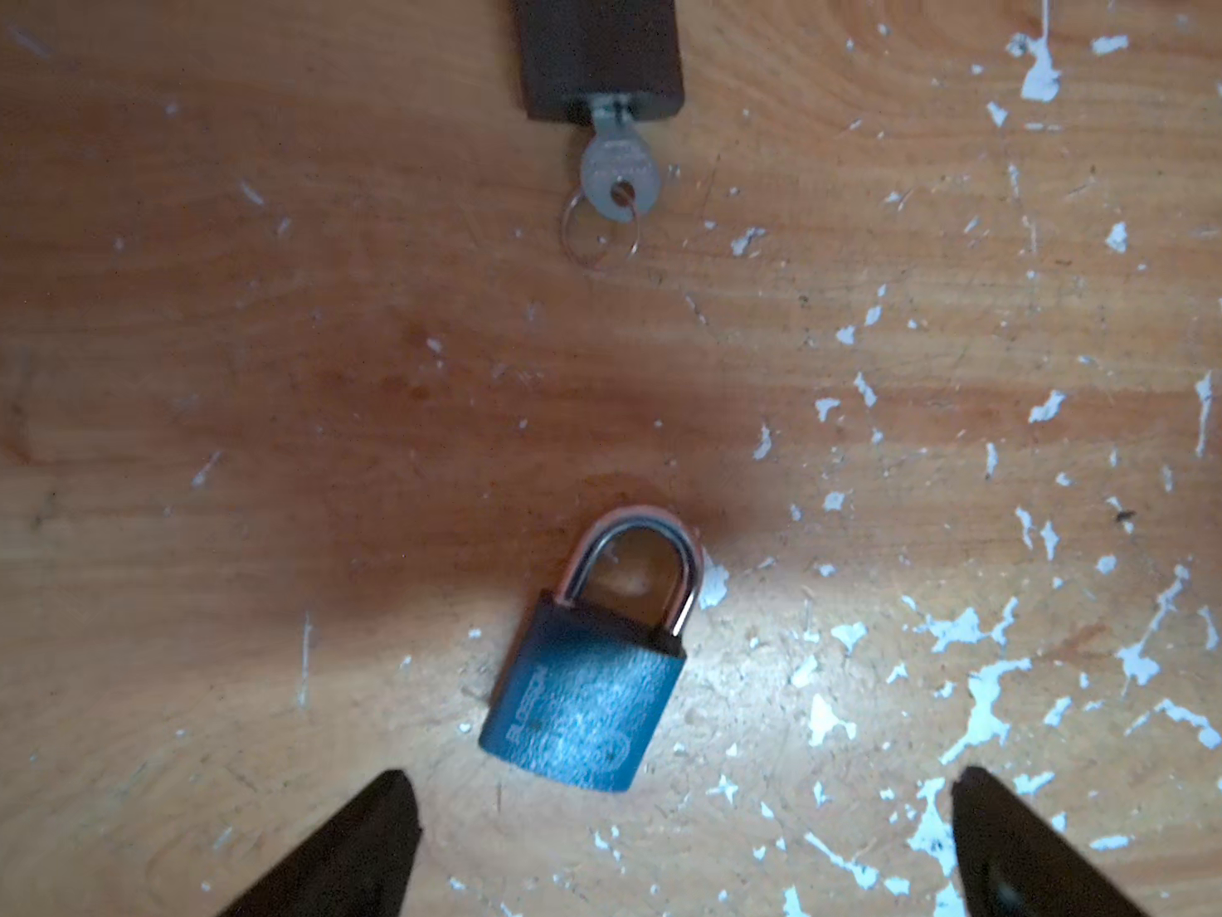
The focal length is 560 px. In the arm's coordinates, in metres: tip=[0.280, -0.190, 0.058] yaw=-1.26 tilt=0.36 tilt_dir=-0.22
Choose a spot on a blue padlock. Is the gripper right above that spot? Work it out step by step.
Blue padlock: pixel (586, 690)
Spot straight below the gripper: (645, 691)
Offset right in the picture ≈ -0.013 m
Offset up in the picture ≈ 0.002 m
Picture right, in the arm's axes = (cos(yaw), sin(yaw)) = (cos(-1.26), sin(-1.26)) = (0.306, -0.952)
Picture up, in the arm's axes = (-sin(yaw), cos(yaw)) = (0.952, 0.306)
Move = offset right · picture right + offset up · picture up = -0.013 · (0.306, -0.952) + 0.002 · (0.952, 0.306) = (-0.002, 0.013) m
New position = tip + move = (0.280, -0.190) + (-0.002, 0.013) = (0.278, -0.177) m
Distance to move = √((-0.002)² + 0.013²) = 0.013 m
Lined up (within 0.02 m)? 0.013 < 0.02, so yes
